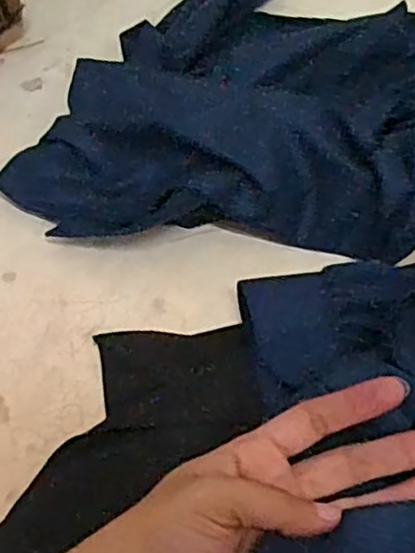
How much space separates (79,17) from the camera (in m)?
0.70

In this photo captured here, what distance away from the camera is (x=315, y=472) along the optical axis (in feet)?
1.07

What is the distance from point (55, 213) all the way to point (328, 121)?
217mm

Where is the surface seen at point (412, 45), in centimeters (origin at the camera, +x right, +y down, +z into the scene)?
(16.3, -18.7, 54.7)

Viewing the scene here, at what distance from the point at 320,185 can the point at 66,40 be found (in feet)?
1.13

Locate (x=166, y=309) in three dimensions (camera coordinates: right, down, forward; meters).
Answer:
(-0.029, 0.022, 0.467)

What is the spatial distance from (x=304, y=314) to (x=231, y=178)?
11.8 centimetres

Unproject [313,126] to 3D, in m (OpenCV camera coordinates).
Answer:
(0.078, -0.112, 0.504)

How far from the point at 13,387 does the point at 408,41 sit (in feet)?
1.34

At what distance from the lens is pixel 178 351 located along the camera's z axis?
434 millimetres

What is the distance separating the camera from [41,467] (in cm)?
39.0

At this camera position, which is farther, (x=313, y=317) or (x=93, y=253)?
(x=93, y=253)

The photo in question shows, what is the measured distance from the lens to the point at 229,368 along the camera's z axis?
41.8 cm

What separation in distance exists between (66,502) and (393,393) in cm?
18.4

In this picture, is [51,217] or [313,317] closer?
[313,317]

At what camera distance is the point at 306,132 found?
1.645 ft

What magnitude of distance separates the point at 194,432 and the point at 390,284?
0.16 m

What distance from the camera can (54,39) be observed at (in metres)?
0.67

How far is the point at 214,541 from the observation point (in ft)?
0.94

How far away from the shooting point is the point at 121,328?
45.1 cm
